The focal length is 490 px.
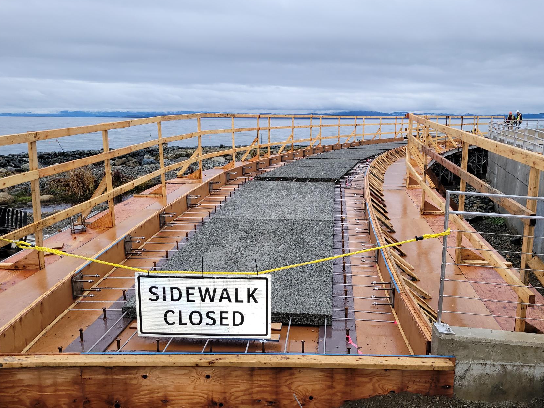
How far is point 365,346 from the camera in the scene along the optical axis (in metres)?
4.00

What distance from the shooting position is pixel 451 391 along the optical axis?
352 cm

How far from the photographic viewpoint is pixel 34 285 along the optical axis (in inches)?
183

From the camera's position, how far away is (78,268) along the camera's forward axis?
493 centimetres

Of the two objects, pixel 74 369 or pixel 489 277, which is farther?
pixel 489 277

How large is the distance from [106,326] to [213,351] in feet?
3.58

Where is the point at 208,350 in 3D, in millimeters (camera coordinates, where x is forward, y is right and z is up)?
(3806, -501, -1152)

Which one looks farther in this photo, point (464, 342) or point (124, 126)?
point (124, 126)

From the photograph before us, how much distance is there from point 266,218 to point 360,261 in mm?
1825

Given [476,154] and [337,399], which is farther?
[476,154]

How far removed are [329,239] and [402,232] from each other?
8.60ft

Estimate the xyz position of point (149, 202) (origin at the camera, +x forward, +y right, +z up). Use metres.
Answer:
(8.49, -2.11, 0.02)

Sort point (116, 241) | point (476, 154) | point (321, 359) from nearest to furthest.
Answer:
point (321, 359) < point (116, 241) < point (476, 154)

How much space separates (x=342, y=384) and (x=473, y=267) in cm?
428

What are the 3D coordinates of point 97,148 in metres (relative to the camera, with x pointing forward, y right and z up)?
(63.14, -22.30, 7.04)

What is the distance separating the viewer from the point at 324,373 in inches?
138

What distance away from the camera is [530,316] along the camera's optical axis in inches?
231

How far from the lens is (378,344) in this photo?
4051 millimetres

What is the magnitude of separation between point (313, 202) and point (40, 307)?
5285 millimetres

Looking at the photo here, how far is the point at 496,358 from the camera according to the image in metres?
3.46

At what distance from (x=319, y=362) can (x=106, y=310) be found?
2.17m

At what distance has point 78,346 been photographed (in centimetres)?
396

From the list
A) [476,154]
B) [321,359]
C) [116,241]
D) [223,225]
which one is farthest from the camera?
[476,154]
